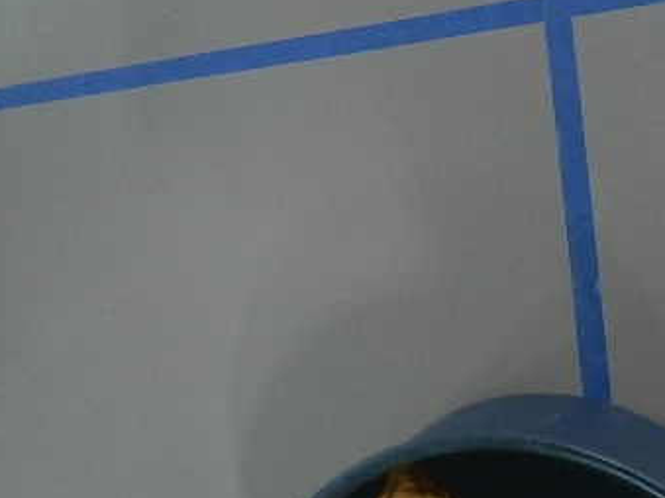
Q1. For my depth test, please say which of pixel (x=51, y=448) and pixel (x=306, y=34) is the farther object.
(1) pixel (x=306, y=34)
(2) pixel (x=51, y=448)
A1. (2) pixel (x=51, y=448)

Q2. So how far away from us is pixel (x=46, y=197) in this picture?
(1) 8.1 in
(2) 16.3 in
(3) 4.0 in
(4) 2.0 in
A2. (2) 16.3 in

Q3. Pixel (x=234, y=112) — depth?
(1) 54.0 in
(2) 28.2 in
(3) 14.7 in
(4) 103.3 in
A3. (3) 14.7 in

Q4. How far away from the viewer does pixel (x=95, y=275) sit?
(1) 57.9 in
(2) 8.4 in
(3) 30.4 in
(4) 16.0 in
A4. (4) 16.0 in

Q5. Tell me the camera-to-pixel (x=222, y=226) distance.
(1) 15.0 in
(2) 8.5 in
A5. (1) 15.0 in

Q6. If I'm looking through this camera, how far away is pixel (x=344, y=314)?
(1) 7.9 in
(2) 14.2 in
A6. (2) 14.2 in

